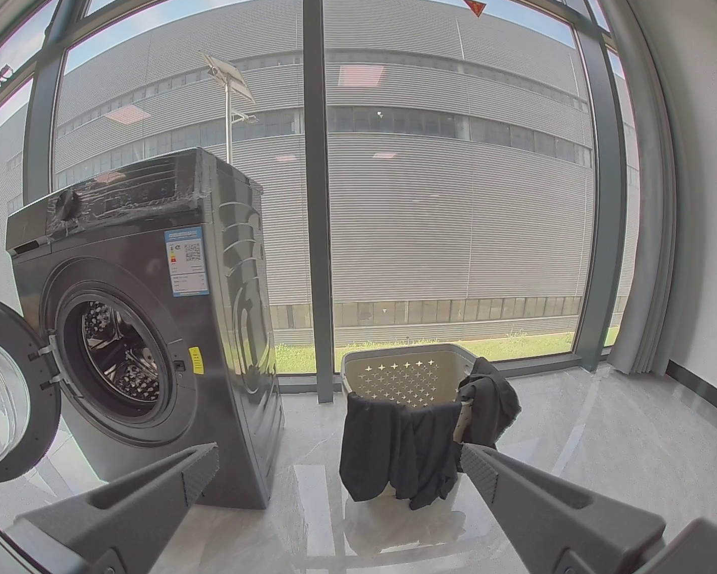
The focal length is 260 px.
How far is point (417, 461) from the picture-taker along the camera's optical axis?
0.508 m

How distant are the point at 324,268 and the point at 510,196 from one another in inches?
35.45

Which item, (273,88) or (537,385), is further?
(537,385)

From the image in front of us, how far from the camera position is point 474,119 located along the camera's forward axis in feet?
3.255

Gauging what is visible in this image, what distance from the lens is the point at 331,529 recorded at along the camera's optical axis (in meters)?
0.486

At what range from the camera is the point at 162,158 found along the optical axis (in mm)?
336

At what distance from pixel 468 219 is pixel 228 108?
1086mm

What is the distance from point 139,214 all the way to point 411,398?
33.47 inches

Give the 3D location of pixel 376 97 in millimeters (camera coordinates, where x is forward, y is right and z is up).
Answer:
(915, 83, 742)

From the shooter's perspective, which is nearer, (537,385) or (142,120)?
(142,120)

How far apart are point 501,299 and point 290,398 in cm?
107.9

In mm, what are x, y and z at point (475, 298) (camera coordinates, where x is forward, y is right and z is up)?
(1167, 542, -47)

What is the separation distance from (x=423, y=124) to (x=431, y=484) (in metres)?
1.221

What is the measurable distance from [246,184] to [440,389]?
820mm

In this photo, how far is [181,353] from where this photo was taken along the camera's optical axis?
405 mm

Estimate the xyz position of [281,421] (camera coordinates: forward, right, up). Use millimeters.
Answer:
(808, -263, -463)

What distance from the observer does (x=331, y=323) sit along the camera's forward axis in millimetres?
990

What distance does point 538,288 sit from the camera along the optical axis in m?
1.200

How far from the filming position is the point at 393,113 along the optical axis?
0.945 metres

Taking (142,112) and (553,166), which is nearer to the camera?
(142,112)

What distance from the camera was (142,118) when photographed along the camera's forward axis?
0.826m
